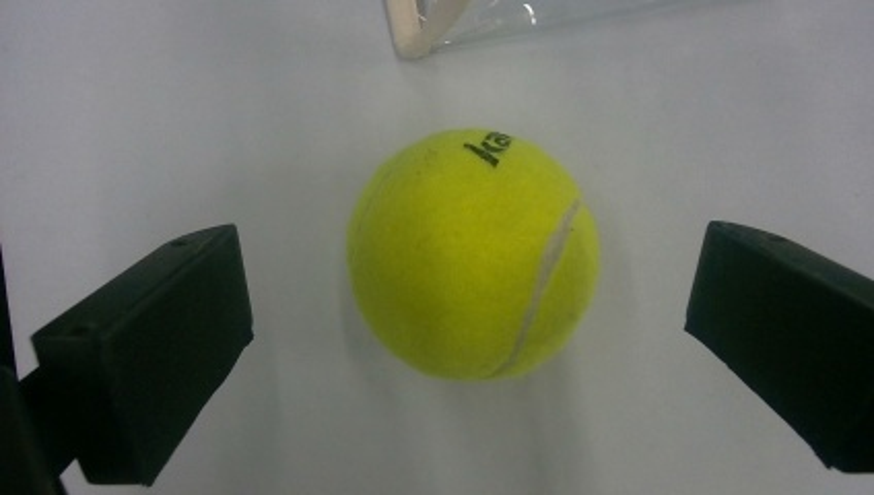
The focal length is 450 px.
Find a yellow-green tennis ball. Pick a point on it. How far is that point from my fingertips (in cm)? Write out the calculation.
Where the fingertips would meet: pixel (471, 273), depth ≈ 11.2 cm
Yellow-green tennis ball: pixel (475, 254), depth ≈ 9.3 cm
Forward = object depth - fingertip depth = 9.3 - 11.2 = -1.9 cm
Right of the fingertips ≈ -0.1 cm
Down from the fingertips ≈ -0.5 cm
Total distance = √(forward² + right² + down²) = √((-1.9)² + (-0.1)² + (-0.5)²) = 2.0 cm
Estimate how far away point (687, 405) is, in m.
0.154
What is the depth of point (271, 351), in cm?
15.3
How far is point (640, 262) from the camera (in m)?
0.157
